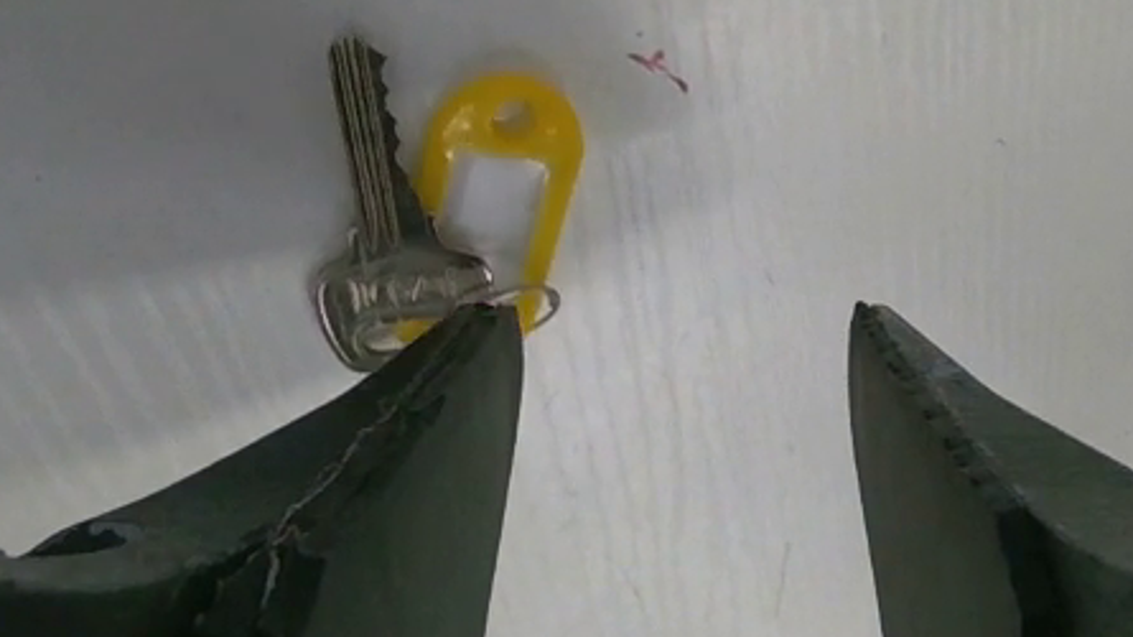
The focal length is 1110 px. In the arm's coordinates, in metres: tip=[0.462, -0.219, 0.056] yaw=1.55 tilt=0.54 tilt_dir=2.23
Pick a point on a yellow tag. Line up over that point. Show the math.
Yellow tag: pixel (500, 141)
Spot straight below the gripper: (599, 210)
Gap right in the image ~ -0.014 m
Gap up in the image ~ 0.017 m
Image right, in the arm's axes = (cos(yaw), sin(yaw)) = (cos(1.55), sin(1.55)) = (0.021, 1.000)
Image up, in the arm's axes = (-sin(yaw), cos(yaw)) = (-1.000, 0.021)
Move = gap right * image right + gap up * image up = -0.014 * (0.021, 1.000) + 0.017 * (-1.000, 0.021) = (-0.017, -0.014) m
New position = tip + move = (0.462, -0.219) + (-0.017, -0.014) = (0.445, -0.233) m
Length of the move = sqrt((-0.017)**2 + (-0.014)**2) = 0.022 m
Lined up to begin with (within 0.02 m)? 0.022 >= 0.02, so no
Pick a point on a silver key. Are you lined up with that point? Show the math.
Silver key: pixel (403, 279)
Spot straight below the gripper: (599, 210)
Gap right in the image ~ -0.031 m
Gap up in the image ~ -0.003 m
Image right, in the arm's axes = (cos(yaw), sin(yaw)) = (cos(1.55), sin(1.55)) = (0.021, 1.000)
Image up, in the arm's axes = (-sin(yaw), cos(yaw)) = (-1.000, 0.021)
Move = gap right * image right + gap up * image up = -0.031 * (0.021, 1.000) + (-0.003) * (-1.000, 0.021) = (0.002, -0.031) m
New position = tip + move = (0.462, -0.219) + (0.002, -0.031) = (0.464, -0.250) m
Length of the move = sqrt(0.002**2 + (-0.031)**2) = 0.031 m
Lined up (within 0.02 m)? 0.031 >= 0.02, so no
